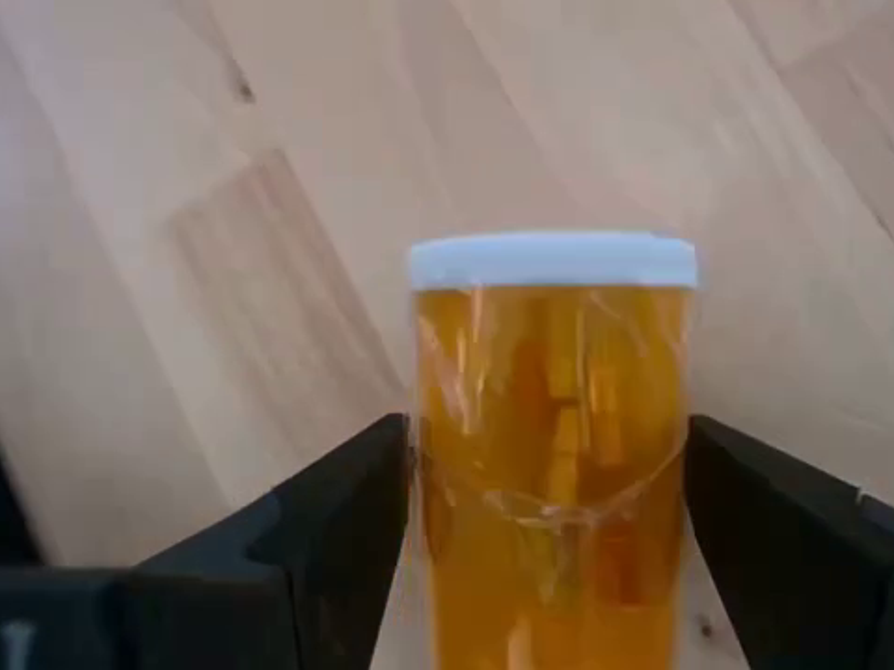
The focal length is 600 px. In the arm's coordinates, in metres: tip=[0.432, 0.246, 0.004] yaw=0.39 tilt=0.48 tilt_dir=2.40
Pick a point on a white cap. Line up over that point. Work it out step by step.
White cap: at (554, 261)
Spot straight below the gripper: (556, 436)
Offset right in the image ≈ 0.002 m
Offset up in the image ≈ 0.028 m
Image right, in the arm's axes = (cos(yaw), sin(yaw)) = (cos(0.39), sin(0.39)) = (0.925, 0.380)
Image up, in the arm's axes = (-sin(yaw), cos(yaw)) = (-0.380, 0.925)
Move = offset right × image right + offset up × image up = 0.002 × (0.925, 0.380) + 0.028 × (-0.380, 0.925) = (-0.009, 0.027) m
Target = tip + move = (0.432, 0.246) + (-0.009, 0.027) = (0.423, 0.273) m
Length of the move = √((-0.009)² + 0.027²) = 0.028 m
Lined up already (within 0.02 m)? 0.028 ≥ 0.02, so no
